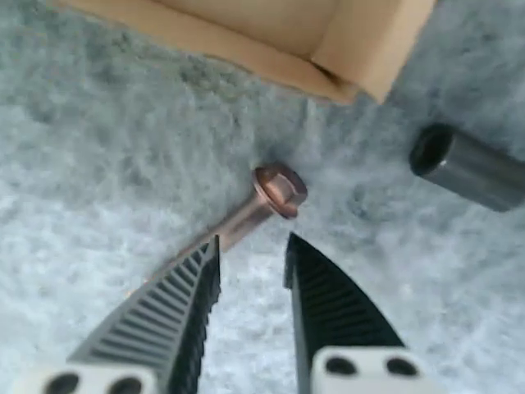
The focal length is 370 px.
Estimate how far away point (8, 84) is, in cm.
11.8
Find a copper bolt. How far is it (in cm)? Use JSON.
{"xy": [267, 201], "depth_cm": 12.5}
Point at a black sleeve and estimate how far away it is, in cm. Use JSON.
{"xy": [467, 168], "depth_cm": 11.9}
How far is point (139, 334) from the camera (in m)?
0.083
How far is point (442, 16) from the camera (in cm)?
11.2
